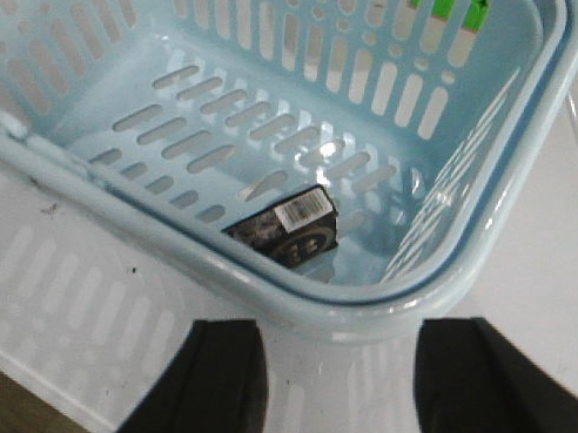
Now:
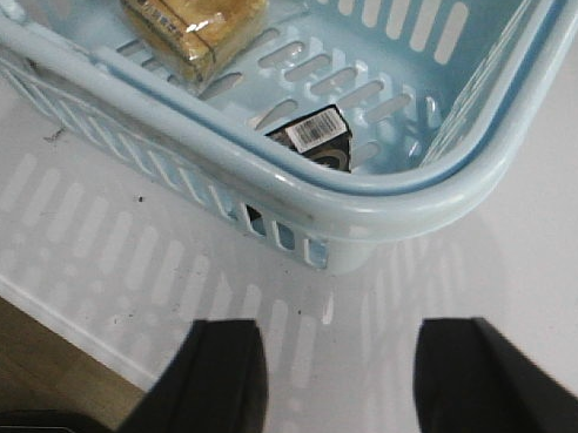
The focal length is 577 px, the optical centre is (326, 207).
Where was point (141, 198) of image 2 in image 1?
[135, 269]
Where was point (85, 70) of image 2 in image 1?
[83, 190]
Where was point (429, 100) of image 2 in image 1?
[413, 171]
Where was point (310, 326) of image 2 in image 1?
[298, 396]
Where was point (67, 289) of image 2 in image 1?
[60, 361]
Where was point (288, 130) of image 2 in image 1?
[276, 210]
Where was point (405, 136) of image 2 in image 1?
[391, 206]
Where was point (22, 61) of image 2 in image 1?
[24, 177]
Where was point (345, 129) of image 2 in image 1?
[331, 209]
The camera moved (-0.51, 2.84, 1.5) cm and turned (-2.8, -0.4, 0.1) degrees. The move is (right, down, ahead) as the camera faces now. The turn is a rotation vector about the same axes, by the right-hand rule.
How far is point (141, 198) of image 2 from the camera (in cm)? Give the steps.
Same point in image 1: (135, 269)
Lens distortion: small
With the camera's turn undone = (135, 269) rotated by (2.8, 0.4, -0.1) degrees = (140, 241)
Disparity in y = 241 - 198 = 43 px
Pixels from centre = 241 - 207 = 34 px
Depth = (focal length · move down - pixels from centre · move ahead) / disparity = (577 · 2.84 - 34 · 1.5) / 43 = (1638.68 - 51) / 43 = 1587.68 / 43 = 36.9 cm
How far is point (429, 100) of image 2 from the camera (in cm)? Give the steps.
Same point in image 1: (413, 171)
Lens distortion: small
With the camera's turn undone = (413, 171) rotated by (2.8, 0.4, -0.1) degrees = (417, 142)
Disparity in y = 142 - 100 = 42 px
Pixels from centre = 142 - 207 = -65 px
Depth = (focal length · move down - pixels from centre · move ahead) / disparity = (577 · 2.84 - (-65) · 1.5) / 42 = (1638.68 - (-97.5)) / 42 = 1736.18 / 42 = 41.3 cm
